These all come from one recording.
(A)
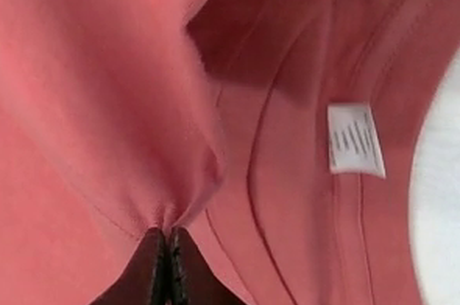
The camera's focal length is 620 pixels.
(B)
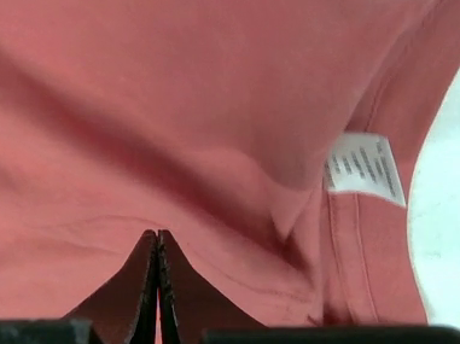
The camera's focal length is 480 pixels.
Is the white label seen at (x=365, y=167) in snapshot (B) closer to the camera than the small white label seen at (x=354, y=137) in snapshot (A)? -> yes
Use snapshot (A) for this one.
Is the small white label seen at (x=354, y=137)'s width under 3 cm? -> yes
